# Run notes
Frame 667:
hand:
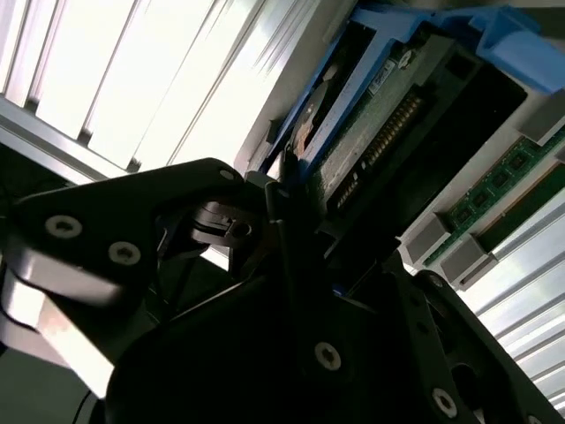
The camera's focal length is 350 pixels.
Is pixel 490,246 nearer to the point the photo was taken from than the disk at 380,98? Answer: no
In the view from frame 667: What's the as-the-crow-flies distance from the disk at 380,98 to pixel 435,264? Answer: 20.8 centimetres
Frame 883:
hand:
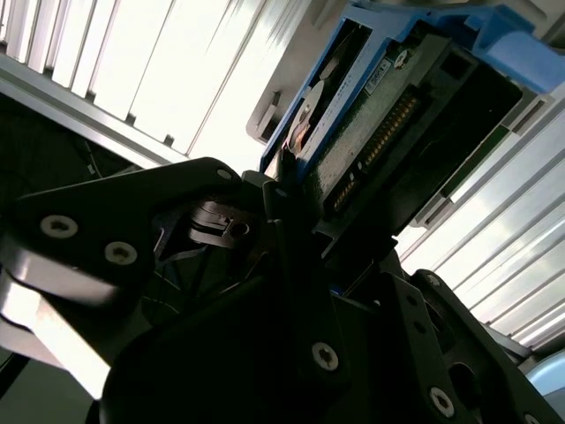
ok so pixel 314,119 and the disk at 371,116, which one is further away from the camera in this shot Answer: pixel 314,119
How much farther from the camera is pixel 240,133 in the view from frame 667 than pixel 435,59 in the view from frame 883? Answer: 15.9 centimetres
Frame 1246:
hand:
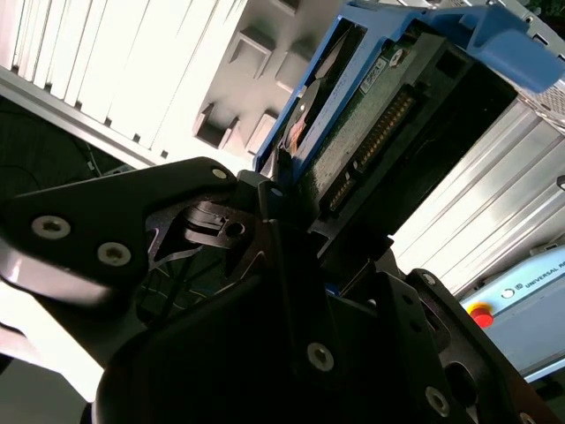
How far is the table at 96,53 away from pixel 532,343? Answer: 75.1 centimetres
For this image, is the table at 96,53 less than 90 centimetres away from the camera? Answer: yes
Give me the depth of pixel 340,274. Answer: 11.8 centimetres
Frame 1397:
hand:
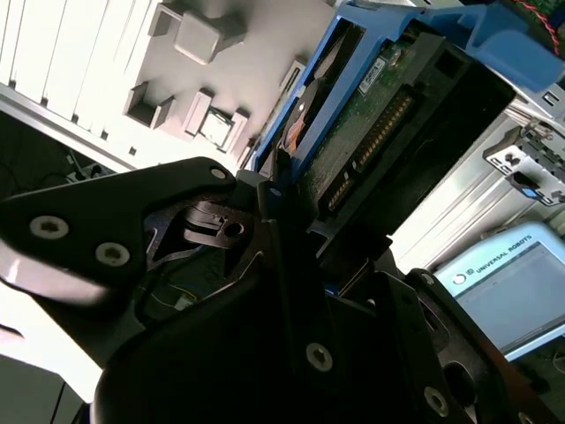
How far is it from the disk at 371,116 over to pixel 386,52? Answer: 2.8 centimetres
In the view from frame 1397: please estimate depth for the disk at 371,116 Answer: 10.8 centimetres
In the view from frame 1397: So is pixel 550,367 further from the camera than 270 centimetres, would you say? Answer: no
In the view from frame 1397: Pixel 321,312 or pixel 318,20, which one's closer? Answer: pixel 321,312
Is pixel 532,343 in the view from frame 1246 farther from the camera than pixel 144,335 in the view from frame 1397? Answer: yes
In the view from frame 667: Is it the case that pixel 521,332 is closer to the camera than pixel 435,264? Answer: no
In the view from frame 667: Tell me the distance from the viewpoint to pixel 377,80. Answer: 11.7 centimetres
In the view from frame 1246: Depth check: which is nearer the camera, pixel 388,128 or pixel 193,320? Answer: pixel 193,320
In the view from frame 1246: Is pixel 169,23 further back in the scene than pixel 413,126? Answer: yes
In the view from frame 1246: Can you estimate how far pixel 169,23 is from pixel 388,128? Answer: 37.1 centimetres
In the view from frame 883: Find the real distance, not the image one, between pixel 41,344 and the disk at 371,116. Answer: 10.7 centimetres
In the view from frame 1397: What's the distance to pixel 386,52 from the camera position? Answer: 11.9 centimetres
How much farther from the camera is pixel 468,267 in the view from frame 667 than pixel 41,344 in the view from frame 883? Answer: 18.1 centimetres
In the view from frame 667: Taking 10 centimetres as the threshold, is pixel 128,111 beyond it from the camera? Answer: yes
